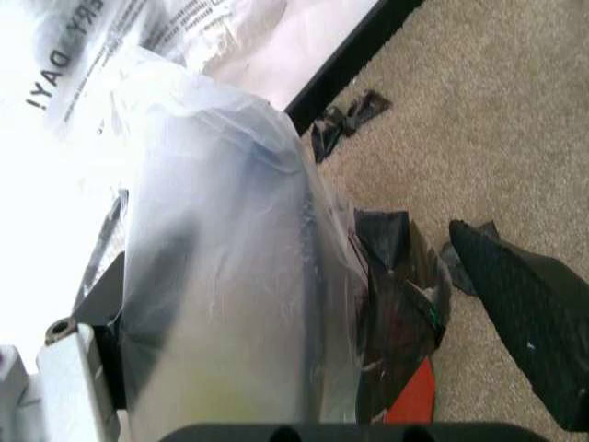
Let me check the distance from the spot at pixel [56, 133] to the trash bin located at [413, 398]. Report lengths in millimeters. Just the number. 424
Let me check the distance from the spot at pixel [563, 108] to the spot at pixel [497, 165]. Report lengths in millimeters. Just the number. 68
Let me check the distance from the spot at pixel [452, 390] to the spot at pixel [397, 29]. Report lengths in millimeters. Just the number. 364
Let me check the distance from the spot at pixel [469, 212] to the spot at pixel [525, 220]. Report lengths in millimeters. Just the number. 50
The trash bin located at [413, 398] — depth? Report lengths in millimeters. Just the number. 299
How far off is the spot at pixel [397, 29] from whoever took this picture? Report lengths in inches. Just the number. 17.0
